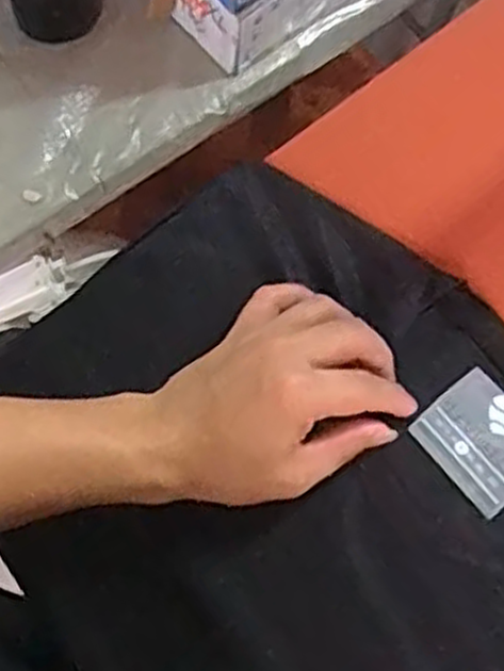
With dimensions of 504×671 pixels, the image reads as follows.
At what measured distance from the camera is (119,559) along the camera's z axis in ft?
1.514

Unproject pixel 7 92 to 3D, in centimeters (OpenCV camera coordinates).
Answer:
(-21.9, -21.8, 71.3)

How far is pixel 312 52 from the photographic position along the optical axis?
0.760 meters

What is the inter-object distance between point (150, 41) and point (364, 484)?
1.467ft

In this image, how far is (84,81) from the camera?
71.5 cm

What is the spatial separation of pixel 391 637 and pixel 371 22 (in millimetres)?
547

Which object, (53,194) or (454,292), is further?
(53,194)

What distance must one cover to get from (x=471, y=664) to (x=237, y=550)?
13.7 cm

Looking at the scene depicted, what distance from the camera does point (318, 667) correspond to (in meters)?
0.483

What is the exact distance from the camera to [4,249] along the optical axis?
672mm

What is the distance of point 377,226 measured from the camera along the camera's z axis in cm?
52.7

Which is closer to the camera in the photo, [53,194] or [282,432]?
[282,432]

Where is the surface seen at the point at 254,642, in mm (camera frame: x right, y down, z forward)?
(0, 167, 483)

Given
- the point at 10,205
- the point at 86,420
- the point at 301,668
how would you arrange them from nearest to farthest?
the point at 86,420 → the point at 301,668 → the point at 10,205

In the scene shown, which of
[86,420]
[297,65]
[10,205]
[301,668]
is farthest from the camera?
[297,65]

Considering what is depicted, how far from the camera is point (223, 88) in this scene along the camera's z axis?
716 millimetres

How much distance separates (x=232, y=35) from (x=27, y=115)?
193 millimetres

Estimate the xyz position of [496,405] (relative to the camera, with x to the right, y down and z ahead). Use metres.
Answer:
(0.138, 0.038, 0.497)

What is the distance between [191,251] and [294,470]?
6.26 inches

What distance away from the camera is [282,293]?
48.5 centimetres

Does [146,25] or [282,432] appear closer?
[282,432]

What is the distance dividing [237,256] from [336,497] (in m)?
0.155

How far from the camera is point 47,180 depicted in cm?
67.1
